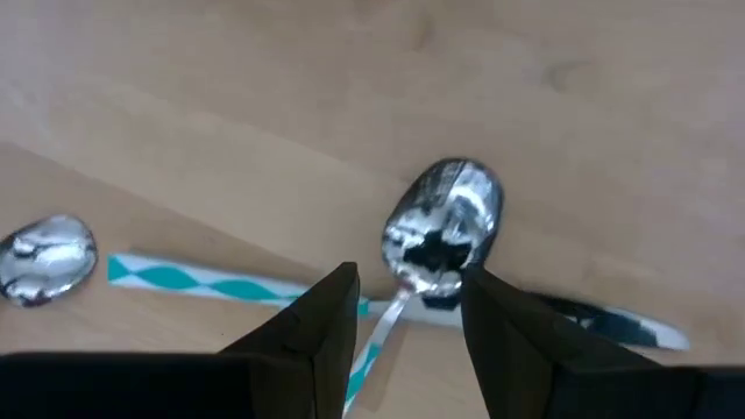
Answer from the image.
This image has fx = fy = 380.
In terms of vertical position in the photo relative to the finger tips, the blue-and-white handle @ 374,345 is further down.
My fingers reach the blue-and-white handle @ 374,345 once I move 11 millimetres to the left, 51 millimetres down and 31 millimetres forward.
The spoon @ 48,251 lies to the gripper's left.
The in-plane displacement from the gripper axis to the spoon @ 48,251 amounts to 177 millimetres to the left and 30 millimetres down.
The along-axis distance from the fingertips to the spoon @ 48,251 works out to 75 millimetres.
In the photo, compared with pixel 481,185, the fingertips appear lower.
